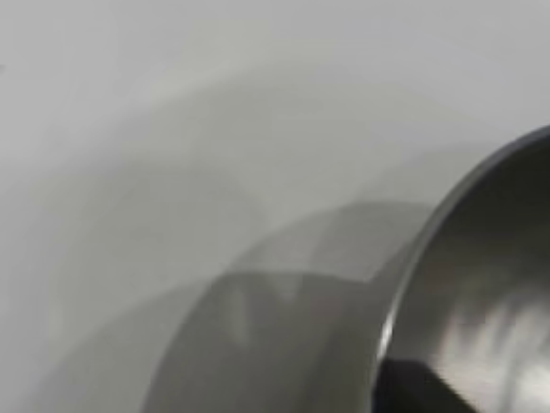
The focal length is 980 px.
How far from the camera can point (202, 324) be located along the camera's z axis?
0.964 feet

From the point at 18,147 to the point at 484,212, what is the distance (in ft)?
0.439

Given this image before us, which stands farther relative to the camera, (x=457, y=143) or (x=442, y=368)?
(x=457, y=143)

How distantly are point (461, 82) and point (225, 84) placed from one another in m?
0.106

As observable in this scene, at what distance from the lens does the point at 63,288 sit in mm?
274

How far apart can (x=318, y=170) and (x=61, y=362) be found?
0.119 m

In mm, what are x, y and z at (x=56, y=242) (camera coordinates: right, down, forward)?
(-63, 10, 279)

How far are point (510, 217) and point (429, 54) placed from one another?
12.5 centimetres

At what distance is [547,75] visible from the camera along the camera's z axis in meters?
0.418

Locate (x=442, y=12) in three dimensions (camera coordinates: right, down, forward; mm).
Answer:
(66, -78, 404)

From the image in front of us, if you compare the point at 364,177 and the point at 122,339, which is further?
the point at 364,177

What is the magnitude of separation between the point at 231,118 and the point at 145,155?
3.8cm

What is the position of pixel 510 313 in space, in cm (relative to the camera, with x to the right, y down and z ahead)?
(6.9, 3.2, 30.3)

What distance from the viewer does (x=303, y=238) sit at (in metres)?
0.326

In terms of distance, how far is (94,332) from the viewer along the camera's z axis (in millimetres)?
274

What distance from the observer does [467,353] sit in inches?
11.94

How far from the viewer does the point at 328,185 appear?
1.117 ft

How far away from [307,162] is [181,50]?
5.7 cm

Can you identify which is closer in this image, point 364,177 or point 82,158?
point 82,158

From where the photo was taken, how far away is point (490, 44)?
0.410 metres

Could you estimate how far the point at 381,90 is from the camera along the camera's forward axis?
37.1 centimetres
